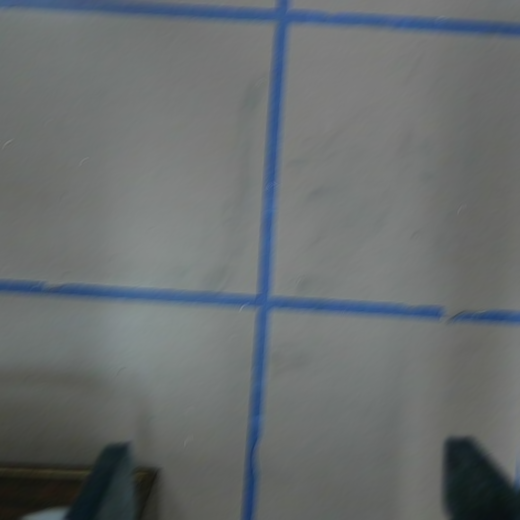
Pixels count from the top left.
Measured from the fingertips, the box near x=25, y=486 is 345 millimetres away.
